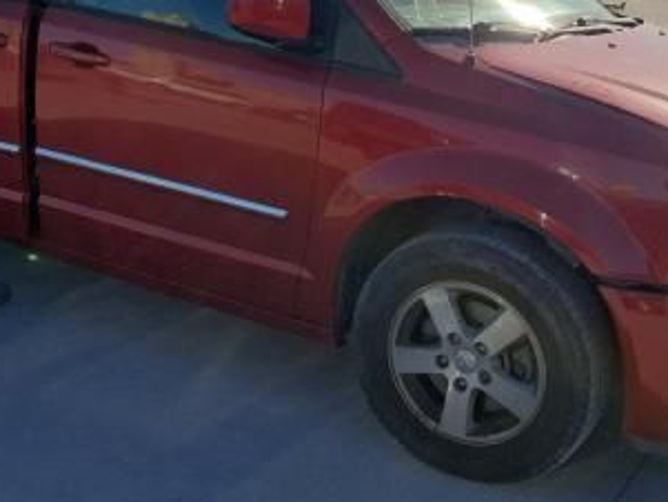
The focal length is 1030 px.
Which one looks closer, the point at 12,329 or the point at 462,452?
the point at 462,452

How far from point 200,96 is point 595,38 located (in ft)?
4.52

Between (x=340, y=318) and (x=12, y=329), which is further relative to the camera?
(x=12, y=329)

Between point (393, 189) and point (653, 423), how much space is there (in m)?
0.95

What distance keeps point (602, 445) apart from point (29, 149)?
2.20 m

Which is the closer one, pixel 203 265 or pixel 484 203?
pixel 484 203

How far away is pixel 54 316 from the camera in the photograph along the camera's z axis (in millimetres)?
4087

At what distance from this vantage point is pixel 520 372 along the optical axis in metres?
3.09

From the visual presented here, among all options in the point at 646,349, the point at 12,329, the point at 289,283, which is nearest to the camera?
the point at 646,349

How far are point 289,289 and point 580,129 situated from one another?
1071mm

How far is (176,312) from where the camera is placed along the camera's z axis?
417cm

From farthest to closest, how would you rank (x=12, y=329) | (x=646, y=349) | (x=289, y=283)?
(x=12, y=329) → (x=289, y=283) → (x=646, y=349)

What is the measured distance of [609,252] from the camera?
2.78m

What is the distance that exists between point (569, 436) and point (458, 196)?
731mm

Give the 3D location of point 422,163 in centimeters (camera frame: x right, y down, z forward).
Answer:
(26, -25, 297)

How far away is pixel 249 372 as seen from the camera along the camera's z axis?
12.3ft

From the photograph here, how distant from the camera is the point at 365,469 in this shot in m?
3.20

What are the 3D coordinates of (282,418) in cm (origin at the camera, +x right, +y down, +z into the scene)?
(-17, 55, 346)

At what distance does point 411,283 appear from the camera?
309 cm

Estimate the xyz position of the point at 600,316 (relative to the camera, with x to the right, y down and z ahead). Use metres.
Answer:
(0.73, 0.17, 2.88)

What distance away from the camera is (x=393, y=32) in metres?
3.06

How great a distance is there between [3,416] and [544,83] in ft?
6.57

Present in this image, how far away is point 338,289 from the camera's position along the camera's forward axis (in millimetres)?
3257
